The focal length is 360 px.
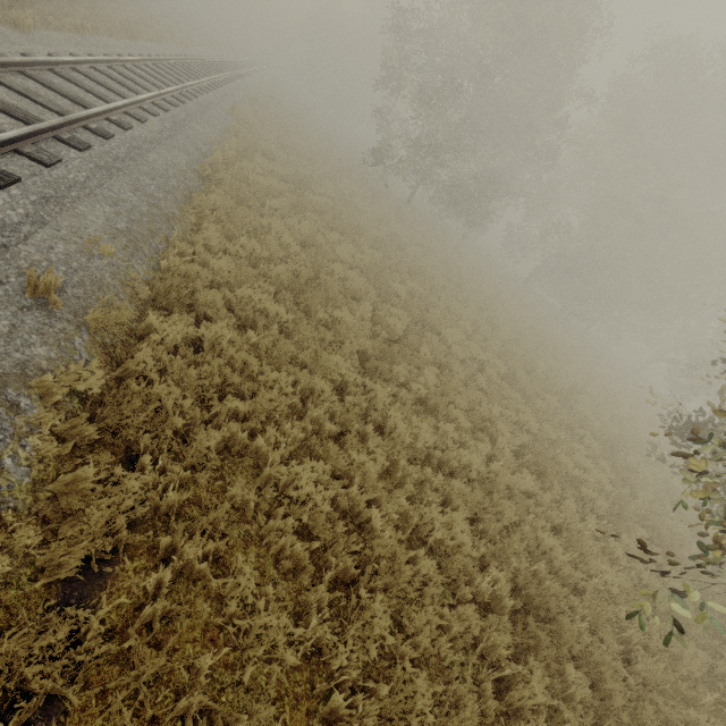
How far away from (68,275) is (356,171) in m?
27.3

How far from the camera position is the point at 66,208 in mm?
5422

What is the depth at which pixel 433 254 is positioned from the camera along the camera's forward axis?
20266 mm

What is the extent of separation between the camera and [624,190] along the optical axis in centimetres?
2678

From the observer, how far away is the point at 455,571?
190 inches

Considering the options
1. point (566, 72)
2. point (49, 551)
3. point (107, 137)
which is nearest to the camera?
point (49, 551)

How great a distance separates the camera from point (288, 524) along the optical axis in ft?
13.5

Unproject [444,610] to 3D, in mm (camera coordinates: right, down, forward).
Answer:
(1000, 3057, 4477)

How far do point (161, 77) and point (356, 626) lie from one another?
19.0 metres

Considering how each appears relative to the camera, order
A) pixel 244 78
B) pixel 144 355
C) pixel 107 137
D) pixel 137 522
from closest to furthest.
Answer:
pixel 137 522, pixel 144 355, pixel 107 137, pixel 244 78

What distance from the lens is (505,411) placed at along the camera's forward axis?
9984 mm

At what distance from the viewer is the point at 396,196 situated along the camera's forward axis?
29.3 meters

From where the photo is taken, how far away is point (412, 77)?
22.9 meters

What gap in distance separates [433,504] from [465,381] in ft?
16.3

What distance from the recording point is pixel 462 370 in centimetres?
988

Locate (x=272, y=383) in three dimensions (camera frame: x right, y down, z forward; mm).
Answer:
(-1344, 313, 5410)

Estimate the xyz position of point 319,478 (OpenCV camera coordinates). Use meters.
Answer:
(-0.54, 1.42, 4.48)

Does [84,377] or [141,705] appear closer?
[141,705]

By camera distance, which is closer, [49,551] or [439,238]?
[49,551]

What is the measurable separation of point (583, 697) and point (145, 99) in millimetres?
16036

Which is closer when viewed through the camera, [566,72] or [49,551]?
[49,551]
